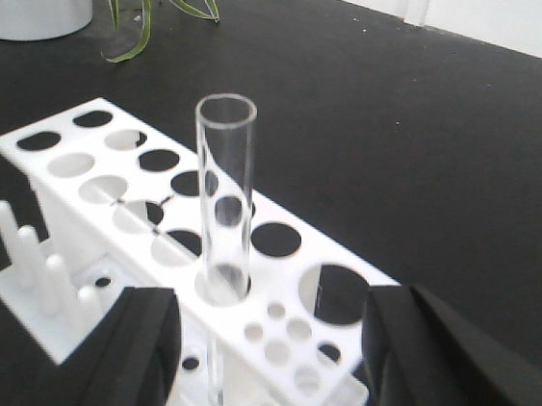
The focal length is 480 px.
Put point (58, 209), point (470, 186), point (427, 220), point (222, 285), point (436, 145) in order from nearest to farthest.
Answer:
point (222, 285)
point (58, 209)
point (427, 220)
point (470, 186)
point (436, 145)

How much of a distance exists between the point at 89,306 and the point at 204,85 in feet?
1.21

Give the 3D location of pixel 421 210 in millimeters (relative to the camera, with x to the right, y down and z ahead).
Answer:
(126, 6, 400)

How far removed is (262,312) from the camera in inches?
7.80

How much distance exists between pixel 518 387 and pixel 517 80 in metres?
0.63

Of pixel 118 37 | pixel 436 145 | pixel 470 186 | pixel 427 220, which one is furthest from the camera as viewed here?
pixel 118 37

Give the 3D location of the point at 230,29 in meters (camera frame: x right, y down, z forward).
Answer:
(-0.058, -0.251, 0.685)

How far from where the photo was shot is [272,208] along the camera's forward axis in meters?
0.24

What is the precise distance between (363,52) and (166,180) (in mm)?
477

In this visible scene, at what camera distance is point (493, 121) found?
0.52 m

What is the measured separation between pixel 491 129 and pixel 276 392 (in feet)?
1.43

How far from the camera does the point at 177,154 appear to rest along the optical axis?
0.863 ft

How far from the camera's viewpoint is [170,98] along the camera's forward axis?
522 millimetres

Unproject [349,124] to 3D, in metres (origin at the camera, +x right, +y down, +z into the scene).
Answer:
(0.084, -0.083, 0.501)

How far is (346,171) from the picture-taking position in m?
0.44

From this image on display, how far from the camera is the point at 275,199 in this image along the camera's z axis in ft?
1.31

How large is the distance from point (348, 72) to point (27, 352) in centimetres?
46.9

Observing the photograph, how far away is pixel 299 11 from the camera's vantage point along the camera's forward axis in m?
0.76

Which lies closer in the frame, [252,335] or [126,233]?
[252,335]

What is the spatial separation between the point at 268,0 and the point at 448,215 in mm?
548

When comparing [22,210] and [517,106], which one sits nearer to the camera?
[22,210]

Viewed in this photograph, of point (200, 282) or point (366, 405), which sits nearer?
point (200, 282)

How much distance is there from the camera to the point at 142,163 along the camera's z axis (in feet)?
0.91
